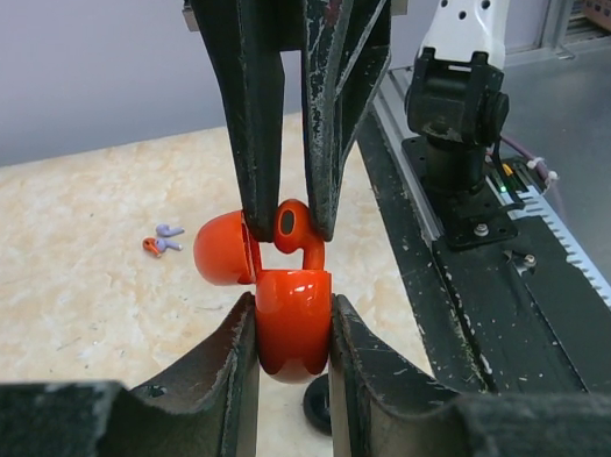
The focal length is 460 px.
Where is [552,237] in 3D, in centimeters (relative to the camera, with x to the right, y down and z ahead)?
(23.8, 0.9, 44.1)

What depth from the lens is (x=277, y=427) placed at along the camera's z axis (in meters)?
0.346

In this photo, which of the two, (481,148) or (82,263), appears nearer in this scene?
(481,148)

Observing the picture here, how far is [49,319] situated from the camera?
458mm

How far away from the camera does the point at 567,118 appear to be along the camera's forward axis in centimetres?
59.0

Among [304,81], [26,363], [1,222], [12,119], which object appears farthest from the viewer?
[12,119]

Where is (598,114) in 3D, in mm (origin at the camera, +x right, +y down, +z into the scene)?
(371, -144, 586)

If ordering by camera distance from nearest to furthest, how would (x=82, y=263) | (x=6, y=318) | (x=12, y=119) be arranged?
1. (x=6, y=318)
2. (x=82, y=263)
3. (x=12, y=119)

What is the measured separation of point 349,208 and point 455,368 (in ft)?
0.709

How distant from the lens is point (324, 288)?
11.5 cm

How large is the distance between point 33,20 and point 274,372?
733mm

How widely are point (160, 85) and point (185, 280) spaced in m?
0.392

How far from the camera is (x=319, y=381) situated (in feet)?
1.146

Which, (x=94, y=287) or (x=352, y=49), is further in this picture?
(x=94, y=287)

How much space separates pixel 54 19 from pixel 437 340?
0.668m

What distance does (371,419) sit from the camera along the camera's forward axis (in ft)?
0.198

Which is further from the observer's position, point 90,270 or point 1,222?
point 1,222

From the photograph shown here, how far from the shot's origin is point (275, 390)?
37.0cm

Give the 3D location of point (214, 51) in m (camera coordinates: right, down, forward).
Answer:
(-0.023, -0.044, 0.114)

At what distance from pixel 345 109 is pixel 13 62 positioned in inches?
28.86

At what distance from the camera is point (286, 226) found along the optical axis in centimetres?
12.3

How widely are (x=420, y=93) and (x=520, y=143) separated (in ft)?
0.695

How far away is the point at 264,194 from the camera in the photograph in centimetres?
12.2
